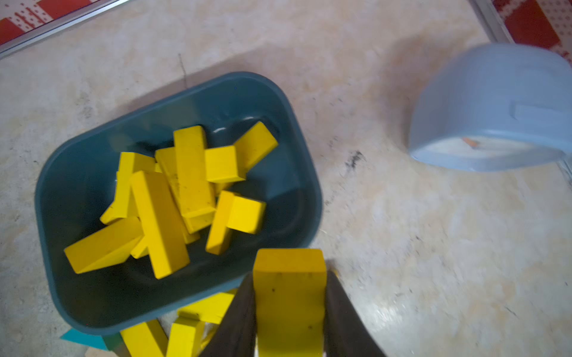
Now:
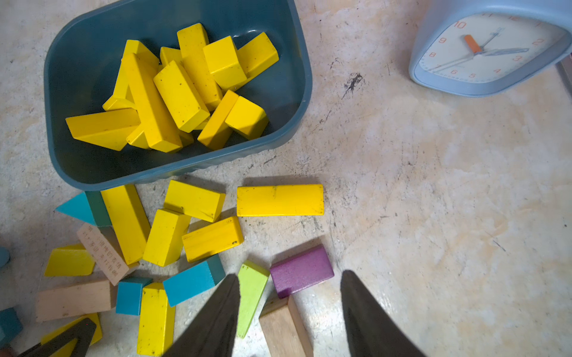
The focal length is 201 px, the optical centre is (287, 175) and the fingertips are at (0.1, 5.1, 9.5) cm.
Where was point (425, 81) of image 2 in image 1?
[424, 159]
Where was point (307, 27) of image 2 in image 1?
[301, 108]
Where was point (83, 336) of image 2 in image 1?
out of view
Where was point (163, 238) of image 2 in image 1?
[182, 353]
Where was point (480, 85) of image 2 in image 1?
[476, 162]
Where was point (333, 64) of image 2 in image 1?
[332, 142]
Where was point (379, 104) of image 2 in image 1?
[382, 180]
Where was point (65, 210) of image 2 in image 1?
[72, 340]
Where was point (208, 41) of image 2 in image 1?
[206, 141]
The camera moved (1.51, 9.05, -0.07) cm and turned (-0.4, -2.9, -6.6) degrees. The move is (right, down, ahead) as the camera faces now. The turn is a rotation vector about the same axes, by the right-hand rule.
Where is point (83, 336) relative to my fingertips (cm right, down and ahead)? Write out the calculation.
Match in image 1: out of view, so can't triangulate
Depth by eye ≈ 20.3 cm
Right of the camera ≈ -20.7 cm
Down from the camera ≈ 15.3 cm
Offset = (right, down, depth) - fingertips = (-20.7, 15.3, 20.3) - (0.1, 5.1, 9.5) = (-20.8, 10.2, 10.8) cm
Between the fingers? no
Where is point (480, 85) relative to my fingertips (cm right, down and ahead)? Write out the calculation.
Match in image 1: (476, 162)
Lens distortion: small
Without the rotation = (476, 162) rotated by (0.4, 2.9, 6.6) degrees = (496, 183)
Parallax in y = 183 - 85 = 98 px
Pixels from centre = 183 - 175 = 8 px
Depth = (focal length * move down - pixels from centre * move ahead) / parallax = (201 * 9.05 - 8 * (-0.07)) / 98 = (1819.05 - (-0.56)) / 98 = 1819.61 / 98 = 18.6 cm
Right of the camera ≈ 18.0 cm
Down from the camera ≈ -7.9 cm
Offset = (right, down, depth) - fingertips = (18.0, -7.9, 18.6) - (0.1, 5.1, 9.5) = (17.9, -13.0, 9.1) cm
Between the fingers? no
